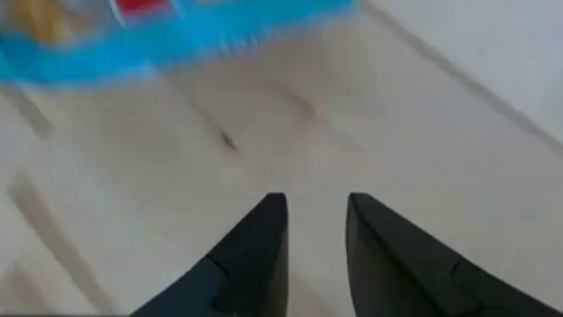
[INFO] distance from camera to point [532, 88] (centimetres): 16
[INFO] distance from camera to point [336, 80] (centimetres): 19
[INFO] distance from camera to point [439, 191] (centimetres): 17
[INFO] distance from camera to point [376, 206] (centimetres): 10
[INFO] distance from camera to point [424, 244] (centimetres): 8
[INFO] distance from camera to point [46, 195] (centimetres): 24
